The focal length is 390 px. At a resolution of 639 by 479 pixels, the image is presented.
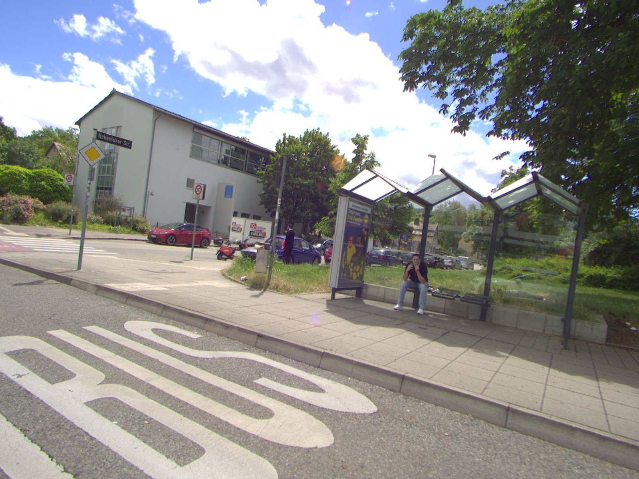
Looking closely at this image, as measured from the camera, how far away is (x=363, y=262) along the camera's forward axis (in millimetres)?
9922

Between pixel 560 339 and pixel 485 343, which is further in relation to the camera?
pixel 560 339

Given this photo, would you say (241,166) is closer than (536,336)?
No

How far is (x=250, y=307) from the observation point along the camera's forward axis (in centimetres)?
685

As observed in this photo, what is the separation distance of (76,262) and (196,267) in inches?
133

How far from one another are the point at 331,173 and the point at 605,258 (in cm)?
3038

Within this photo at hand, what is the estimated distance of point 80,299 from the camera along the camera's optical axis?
6857 mm

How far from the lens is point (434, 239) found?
263 feet

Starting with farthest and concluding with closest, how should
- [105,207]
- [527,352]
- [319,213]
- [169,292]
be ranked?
1. [319,213]
2. [105,207]
3. [169,292]
4. [527,352]

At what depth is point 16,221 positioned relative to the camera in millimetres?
22756

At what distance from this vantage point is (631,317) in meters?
8.70

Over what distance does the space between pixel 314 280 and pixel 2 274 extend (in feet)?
23.5

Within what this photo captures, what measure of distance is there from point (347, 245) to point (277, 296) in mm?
1977

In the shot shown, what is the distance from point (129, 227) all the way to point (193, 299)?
84.4 ft

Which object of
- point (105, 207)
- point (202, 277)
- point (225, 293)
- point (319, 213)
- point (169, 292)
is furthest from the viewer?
point (319, 213)

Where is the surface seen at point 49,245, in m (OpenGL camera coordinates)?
(-11.33, -0.24, -16.31)

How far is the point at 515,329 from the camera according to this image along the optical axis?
26.7 ft

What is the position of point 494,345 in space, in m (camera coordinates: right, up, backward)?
(2.80, -1.63, -6.35)

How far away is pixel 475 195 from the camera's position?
7557mm

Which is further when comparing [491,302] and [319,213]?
[319,213]

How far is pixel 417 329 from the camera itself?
675 centimetres

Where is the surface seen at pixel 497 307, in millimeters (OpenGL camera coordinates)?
(3779, -1396, -8451)

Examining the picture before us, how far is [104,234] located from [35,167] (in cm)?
2219
